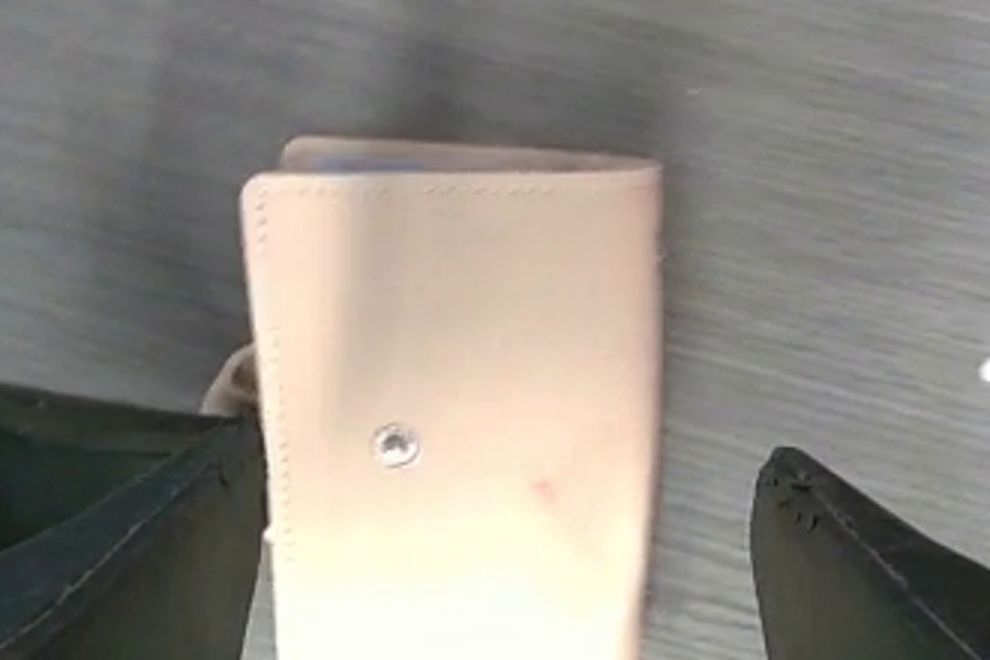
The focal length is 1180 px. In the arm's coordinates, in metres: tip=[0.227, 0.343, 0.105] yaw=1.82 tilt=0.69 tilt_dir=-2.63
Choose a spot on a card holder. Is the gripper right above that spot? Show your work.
Card holder: at (454, 298)
Spot straight below the gripper: (584, 352)
Error right in the picture: about -0.023 m
Error up in the picture: about 0.009 m
Picture right, in the arm's axes = (cos(yaw), sin(yaw)) = (cos(1.82), sin(1.82)) = (-0.247, 0.969)
Picture up, in the arm's axes = (-sin(yaw), cos(yaw)) = (-0.969, -0.247)
Move = error right * picture right + error up * picture up = -0.023 * (-0.247, 0.969) + 0.009 * (-0.969, -0.247) = (-0.003, -0.025) m
New position = tip + move = (0.227, 0.343) + (-0.003, -0.025) = (0.224, 0.318) m
Length of the move = sqrt((-0.003)^2 + (-0.025)^2) = 0.025 m
Lined up (within 0.02 m)? 0.025 >= 0.02, so no
